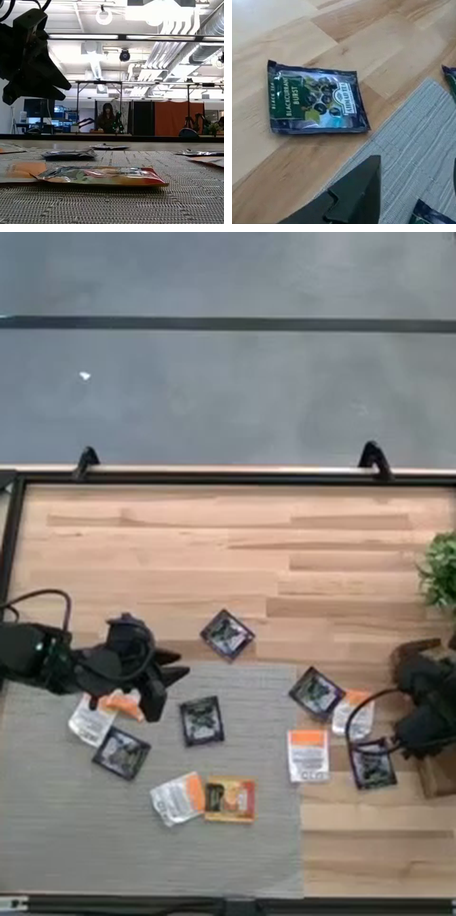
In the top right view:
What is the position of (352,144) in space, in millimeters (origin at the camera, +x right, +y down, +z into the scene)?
(7, 25, 218)

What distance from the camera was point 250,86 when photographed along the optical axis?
224mm

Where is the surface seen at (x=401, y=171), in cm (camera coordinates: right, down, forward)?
(4.6, 4.8, 21.5)

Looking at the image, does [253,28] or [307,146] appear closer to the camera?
[307,146]

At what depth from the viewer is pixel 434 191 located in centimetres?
21.3

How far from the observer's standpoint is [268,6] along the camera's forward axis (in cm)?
28.3

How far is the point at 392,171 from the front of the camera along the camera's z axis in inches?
8.43

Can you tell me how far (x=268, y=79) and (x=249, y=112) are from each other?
3.1 cm

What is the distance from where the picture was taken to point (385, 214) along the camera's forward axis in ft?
0.628

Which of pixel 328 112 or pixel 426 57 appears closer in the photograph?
pixel 328 112

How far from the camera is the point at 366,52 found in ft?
0.943

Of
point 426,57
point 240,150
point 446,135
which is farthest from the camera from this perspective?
point 426,57

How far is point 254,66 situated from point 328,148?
3.49 inches

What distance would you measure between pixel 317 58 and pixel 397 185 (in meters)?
0.133

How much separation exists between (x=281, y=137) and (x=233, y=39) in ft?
0.318

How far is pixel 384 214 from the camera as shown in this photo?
0.629ft

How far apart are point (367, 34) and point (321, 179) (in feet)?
0.576

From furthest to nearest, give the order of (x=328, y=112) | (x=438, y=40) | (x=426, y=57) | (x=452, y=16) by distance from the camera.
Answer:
(x=452, y=16) > (x=438, y=40) > (x=426, y=57) > (x=328, y=112)

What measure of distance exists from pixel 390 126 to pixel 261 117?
0.333ft

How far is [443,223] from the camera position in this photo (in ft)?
0.642

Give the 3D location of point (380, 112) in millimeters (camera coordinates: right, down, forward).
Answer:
(33, 1, 246)

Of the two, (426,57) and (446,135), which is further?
(426,57)

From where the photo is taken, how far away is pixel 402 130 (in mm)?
241
